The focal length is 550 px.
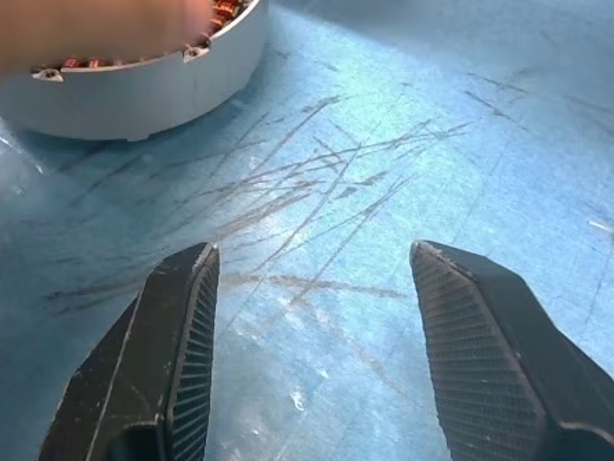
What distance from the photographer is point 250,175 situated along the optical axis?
15.6cm

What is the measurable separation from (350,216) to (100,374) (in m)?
0.098

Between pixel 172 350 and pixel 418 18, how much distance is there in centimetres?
17.2

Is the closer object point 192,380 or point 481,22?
point 192,380

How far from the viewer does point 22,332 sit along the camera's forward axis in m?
0.126

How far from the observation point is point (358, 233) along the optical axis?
150 mm

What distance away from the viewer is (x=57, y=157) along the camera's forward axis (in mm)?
151

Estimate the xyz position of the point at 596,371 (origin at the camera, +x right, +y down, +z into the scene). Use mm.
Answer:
(33, 16, 67)

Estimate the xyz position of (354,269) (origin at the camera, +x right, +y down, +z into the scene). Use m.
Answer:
(0.012, 0.010, 0.145)

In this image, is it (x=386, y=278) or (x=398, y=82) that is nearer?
(x=386, y=278)

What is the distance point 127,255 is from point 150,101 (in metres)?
0.040

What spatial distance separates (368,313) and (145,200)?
67 mm

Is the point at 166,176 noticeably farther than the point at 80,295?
Yes

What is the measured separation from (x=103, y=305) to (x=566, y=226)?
5.02 inches

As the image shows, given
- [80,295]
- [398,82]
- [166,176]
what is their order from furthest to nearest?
[398,82], [166,176], [80,295]

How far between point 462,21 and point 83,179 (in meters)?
0.145

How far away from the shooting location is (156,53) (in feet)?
0.354

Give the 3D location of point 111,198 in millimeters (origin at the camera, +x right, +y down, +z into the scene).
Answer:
(-54, -9, 147)

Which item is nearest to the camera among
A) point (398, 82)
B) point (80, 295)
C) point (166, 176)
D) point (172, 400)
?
point (172, 400)

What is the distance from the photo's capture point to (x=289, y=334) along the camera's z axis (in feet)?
0.439

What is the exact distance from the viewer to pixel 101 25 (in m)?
0.087

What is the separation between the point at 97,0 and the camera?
8.3 cm

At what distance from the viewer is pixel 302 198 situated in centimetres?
15.4
